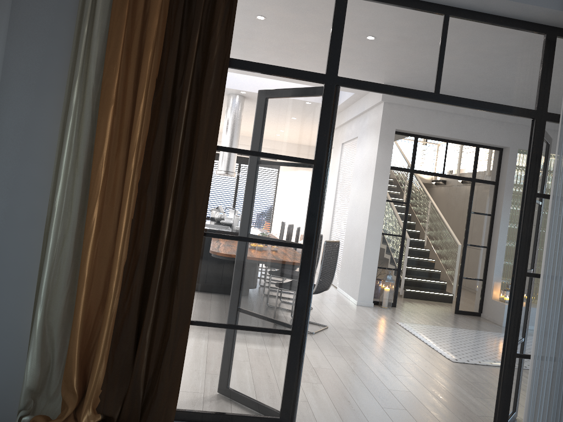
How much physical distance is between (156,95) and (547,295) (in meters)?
2.49

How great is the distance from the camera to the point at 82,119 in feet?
8.19

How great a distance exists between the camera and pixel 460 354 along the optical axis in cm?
513

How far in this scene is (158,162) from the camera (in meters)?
2.51

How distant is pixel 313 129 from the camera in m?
2.95

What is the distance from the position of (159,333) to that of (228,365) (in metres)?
0.58

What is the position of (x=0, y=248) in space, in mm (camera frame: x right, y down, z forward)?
(-1451, 260, 2516)

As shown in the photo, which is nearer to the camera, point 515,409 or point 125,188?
point 125,188

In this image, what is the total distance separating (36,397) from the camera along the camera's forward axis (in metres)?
2.50

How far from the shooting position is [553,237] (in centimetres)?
286

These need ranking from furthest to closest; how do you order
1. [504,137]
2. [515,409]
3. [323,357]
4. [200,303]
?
[504,137], [323,357], [515,409], [200,303]

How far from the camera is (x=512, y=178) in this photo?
299 inches

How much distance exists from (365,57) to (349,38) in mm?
154

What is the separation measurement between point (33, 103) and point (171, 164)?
2.62 ft

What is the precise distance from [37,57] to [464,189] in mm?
10779

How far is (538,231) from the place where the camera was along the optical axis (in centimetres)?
314

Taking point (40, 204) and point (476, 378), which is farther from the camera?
point (476, 378)

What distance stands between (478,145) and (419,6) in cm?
522

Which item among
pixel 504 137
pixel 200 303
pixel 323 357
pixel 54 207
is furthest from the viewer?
pixel 504 137

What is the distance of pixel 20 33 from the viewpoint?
2525 mm

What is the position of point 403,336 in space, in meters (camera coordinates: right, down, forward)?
(1.44, 1.62, 5.72)

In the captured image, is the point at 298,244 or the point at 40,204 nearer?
the point at 40,204

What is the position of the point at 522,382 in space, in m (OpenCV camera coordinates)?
(1.55, 1.18, 3.12)
